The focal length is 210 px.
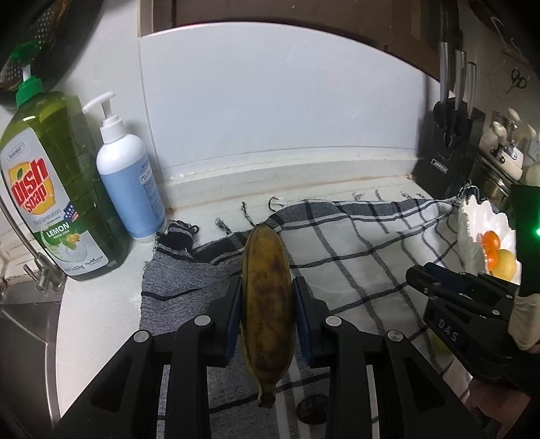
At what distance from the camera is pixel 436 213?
288 millimetres

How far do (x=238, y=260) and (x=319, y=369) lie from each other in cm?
13.4

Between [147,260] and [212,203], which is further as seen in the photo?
[212,203]

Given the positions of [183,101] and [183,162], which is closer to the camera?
[183,101]

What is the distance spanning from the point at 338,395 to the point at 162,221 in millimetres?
256

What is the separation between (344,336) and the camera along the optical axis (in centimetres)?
6.7

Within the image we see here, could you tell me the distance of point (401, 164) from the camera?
368 millimetres

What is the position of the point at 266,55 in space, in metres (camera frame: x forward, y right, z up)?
(0.187, -0.001, 0.211)

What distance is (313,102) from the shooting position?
0.251 meters

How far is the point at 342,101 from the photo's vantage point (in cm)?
25.8

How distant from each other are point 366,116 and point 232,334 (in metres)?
0.363

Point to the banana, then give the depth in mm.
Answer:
[267, 304], 97 mm

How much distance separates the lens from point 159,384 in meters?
0.054

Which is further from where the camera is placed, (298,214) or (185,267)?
(298,214)

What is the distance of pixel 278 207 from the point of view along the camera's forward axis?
0.281m

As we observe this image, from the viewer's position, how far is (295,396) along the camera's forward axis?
12.8 cm

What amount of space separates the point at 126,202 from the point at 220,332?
190 millimetres

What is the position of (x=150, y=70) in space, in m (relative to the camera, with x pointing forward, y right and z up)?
(0.155, -0.133, 0.181)
